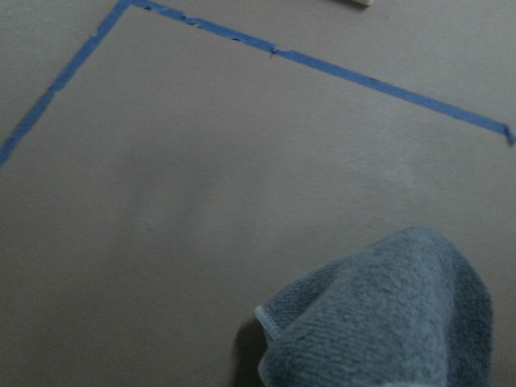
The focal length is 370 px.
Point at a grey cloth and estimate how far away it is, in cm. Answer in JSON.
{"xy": [384, 290], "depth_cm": 15.3}
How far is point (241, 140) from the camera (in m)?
0.25
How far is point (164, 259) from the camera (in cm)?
21.6
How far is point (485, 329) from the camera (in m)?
0.20
